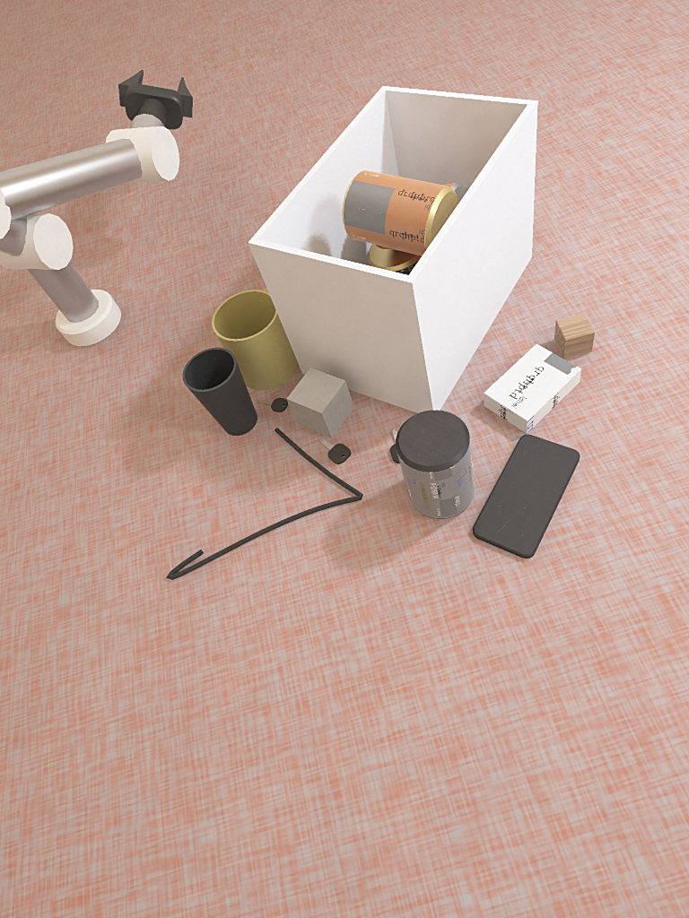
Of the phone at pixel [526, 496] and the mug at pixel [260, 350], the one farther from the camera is the mug.
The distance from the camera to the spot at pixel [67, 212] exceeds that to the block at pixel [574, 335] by 18.1in.
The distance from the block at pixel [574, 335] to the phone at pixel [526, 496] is 8.4in.
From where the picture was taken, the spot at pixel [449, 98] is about 29.7in away.
